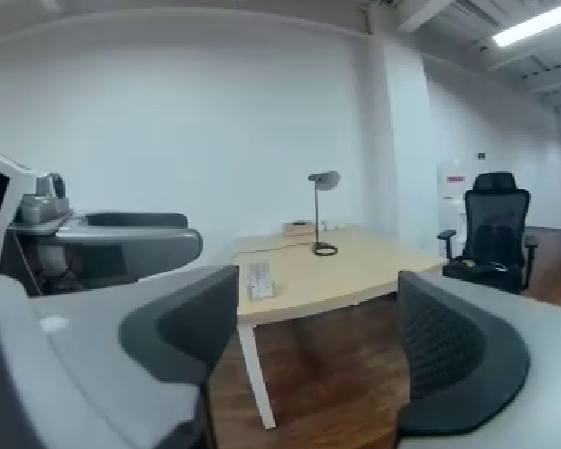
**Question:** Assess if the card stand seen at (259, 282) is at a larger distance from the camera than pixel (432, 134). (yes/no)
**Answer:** no

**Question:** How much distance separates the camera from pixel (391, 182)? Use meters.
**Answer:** Close to 1.587 meters.

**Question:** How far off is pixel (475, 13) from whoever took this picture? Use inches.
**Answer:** About 37.3 inches.

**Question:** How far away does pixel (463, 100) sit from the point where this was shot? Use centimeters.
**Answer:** I'd estimate 174.2 centimeters.

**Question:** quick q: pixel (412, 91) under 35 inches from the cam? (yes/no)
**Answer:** no

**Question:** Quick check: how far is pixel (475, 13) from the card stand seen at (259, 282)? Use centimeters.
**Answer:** I get 294.4 centimeters.

